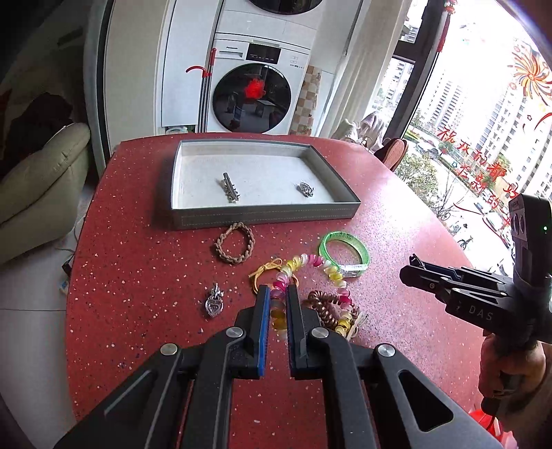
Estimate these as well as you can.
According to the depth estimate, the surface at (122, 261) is twenty-one centimetres from the camera.
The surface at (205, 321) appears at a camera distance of nineteen centimetres.
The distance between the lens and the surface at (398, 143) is eighty-two centimetres.
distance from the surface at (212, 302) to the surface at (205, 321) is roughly two centimetres
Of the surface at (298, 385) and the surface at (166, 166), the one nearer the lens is the surface at (298, 385).
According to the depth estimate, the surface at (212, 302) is twenty centimetres from the camera.
